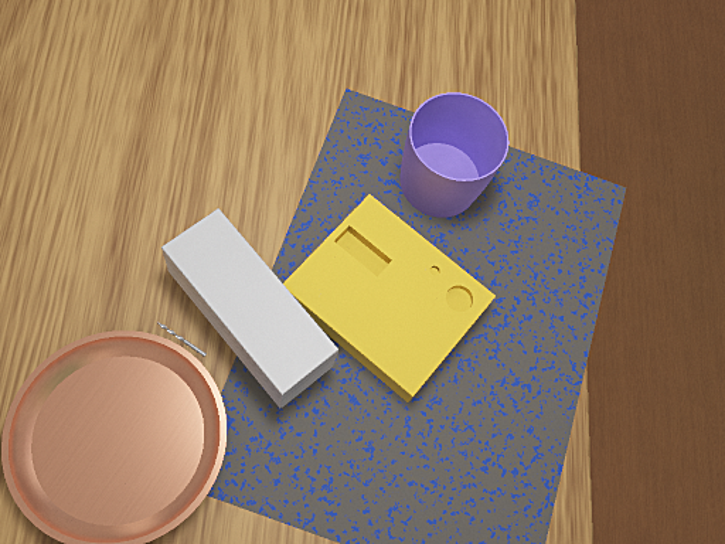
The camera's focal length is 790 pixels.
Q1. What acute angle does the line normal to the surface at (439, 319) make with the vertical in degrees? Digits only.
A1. 0

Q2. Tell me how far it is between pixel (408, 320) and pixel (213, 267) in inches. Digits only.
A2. 6.5

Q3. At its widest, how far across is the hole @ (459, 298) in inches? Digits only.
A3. 0.9

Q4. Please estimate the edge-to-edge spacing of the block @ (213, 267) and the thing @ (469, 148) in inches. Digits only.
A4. 5.8

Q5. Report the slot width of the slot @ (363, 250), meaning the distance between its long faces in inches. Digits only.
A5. 0.8

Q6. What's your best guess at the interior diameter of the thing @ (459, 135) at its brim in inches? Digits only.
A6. 3.2

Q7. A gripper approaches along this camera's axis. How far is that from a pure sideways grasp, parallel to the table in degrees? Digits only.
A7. 68

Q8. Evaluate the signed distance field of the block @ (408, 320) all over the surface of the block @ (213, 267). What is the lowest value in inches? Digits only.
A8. 0.2

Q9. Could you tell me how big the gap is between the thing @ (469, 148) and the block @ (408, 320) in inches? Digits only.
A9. 1.0

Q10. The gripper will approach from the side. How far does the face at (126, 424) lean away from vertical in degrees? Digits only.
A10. 90

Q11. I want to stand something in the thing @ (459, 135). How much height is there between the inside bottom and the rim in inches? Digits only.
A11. 2.9

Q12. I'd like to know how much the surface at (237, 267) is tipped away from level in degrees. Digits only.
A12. 0

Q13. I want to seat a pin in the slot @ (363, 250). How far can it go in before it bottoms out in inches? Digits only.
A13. 0.5

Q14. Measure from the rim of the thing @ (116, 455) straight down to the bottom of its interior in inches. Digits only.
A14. 0.5

